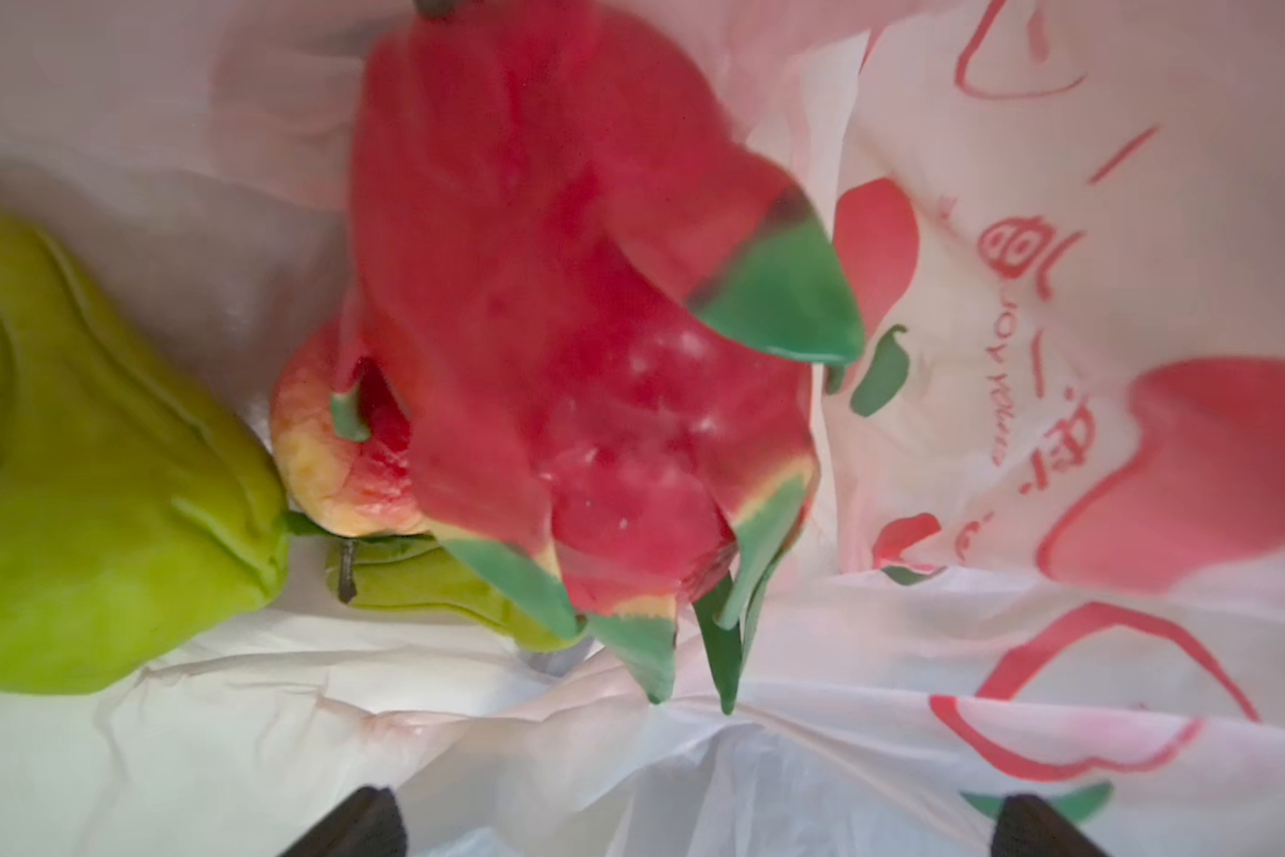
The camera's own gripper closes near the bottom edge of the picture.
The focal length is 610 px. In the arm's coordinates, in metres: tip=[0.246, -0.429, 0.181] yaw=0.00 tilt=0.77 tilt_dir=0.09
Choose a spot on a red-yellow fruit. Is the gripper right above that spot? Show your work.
Red-yellow fruit: pixel (330, 478)
Spot straight below the gripper: (409, 544)
Error right in the image ≈ -0.017 m
Error up in the image ≈ 0.027 m
Image right, in the arm's axes = (cos(yaw), sin(yaw)) = (cos(0.00), sin(0.00)) = (1.000, 0.000)
Image up, in the arm's axes = (-sin(yaw), cos(yaw)) = (0.000, 1.000)
Move = error right × image right + error up × image up = -0.017 × (1.000, 0.000) + 0.027 × (0.000, 1.000) = (-0.017, 0.027) m
New position = tip + move = (0.246, -0.429) + (-0.017, 0.027) = (0.229, -0.402) m
Length of the move = √((-0.017)² + 0.027²) = 0.032 m
Lined up (within 0.02 m)? 0.032 ≥ 0.02, so no
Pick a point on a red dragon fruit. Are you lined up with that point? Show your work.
Red dragon fruit: pixel (585, 363)
Spot straight below the gripper: (409, 544)
Error right in the image ≈ 0.007 m
Error up in the image ≈ 0.061 m
Image right, in the arm's axes = (cos(yaw), sin(yaw)) = (cos(0.00), sin(0.00)) = (1.000, 0.000)
Image up, in the arm's axes = (-sin(yaw), cos(yaw)) = (0.000, 1.000)
Move = error right × image right + error up × image up = 0.007 × (1.000, 0.000) + 0.061 × (0.000, 1.000) = (0.007, 0.061) m
New position = tip + move = (0.246, -0.429) + (0.007, 0.061) = (0.253, -0.368) m
Length of the move = √(0.007² + 0.061²) = 0.061 m
Lined up (within 0.02 m)? 0.061 ≥ 0.02, so no
